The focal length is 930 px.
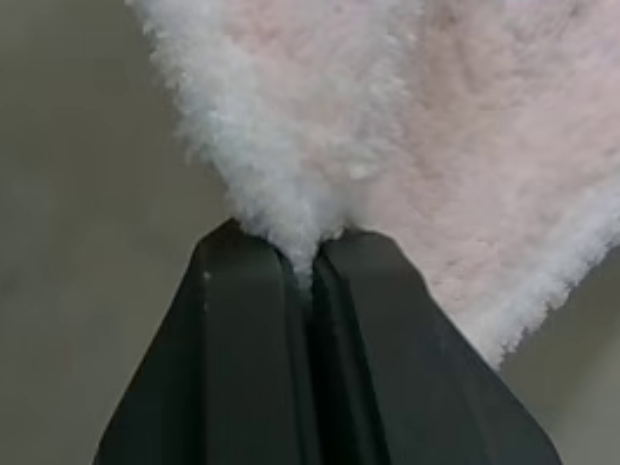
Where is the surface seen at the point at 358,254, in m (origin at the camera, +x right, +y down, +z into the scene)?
(0.004, 0.002, 0.085)

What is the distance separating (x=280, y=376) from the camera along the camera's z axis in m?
0.071

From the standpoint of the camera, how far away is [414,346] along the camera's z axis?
75mm

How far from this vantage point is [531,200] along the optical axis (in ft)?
0.427

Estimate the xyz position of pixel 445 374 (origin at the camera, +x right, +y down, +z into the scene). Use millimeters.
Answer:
(10, 11, 74)

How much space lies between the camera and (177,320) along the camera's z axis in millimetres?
79

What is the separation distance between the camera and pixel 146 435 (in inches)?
2.71

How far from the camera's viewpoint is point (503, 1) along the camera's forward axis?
0.442ft

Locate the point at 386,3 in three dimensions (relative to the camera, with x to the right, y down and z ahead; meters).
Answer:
(0.008, -0.026, 0.105)

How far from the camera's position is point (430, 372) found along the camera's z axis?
0.242 ft

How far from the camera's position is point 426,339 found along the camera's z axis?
0.251ft

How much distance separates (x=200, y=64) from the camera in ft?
0.299
